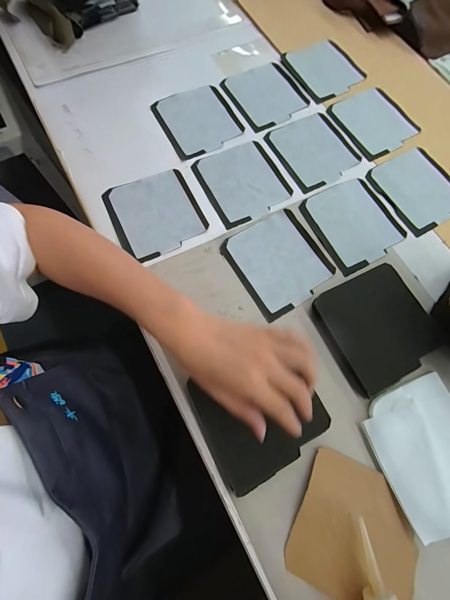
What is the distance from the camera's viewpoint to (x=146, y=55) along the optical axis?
49.4 cm

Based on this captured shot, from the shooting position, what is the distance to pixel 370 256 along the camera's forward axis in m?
0.396

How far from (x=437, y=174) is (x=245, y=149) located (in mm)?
319

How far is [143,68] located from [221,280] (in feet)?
1.480

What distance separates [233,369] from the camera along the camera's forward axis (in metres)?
0.237

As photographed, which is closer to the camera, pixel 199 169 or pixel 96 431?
pixel 96 431

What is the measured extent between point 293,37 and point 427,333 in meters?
0.686

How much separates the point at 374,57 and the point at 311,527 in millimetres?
823

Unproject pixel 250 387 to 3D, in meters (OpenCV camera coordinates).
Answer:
(0.023, 0.077, 0.237)

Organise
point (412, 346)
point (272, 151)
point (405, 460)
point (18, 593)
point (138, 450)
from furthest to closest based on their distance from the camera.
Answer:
point (272, 151) > point (138, 450) > point (412, 346) > point (405, 460) > point (18, 593)

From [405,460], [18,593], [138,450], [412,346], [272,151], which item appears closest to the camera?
[18,593]

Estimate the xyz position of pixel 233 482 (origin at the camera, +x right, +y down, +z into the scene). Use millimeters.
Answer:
(10, 200, 294)

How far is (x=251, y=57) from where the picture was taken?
508 mm

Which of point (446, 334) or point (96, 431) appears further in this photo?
point (446, 334)

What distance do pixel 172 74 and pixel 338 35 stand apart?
1.212 feet

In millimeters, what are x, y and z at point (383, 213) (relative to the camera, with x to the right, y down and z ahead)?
(249, -135, 421)

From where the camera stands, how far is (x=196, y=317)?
0.259m

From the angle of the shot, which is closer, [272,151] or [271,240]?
[271,240]

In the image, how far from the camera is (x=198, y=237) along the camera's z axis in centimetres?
39.2

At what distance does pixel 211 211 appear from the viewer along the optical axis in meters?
0.402

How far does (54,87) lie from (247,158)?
1.179 ft

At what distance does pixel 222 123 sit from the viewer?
0.452 m

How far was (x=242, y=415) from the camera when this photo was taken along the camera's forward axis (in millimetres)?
254
